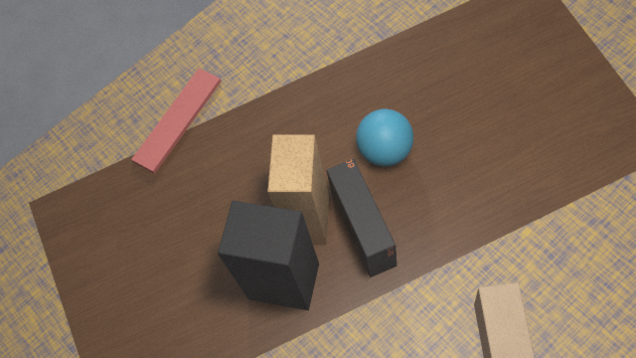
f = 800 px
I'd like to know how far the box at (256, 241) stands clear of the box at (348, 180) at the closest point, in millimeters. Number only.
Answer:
39
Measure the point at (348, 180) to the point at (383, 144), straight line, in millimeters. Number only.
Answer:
53
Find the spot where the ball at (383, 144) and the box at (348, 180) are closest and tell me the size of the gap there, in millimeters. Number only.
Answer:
18
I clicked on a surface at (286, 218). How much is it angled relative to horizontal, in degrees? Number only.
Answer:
0
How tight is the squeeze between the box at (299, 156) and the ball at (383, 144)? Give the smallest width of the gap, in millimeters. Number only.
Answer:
46
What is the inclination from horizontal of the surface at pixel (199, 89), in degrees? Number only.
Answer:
0
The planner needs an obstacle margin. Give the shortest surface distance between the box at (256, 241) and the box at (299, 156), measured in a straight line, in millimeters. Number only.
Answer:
14
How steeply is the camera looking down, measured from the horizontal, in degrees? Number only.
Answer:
65
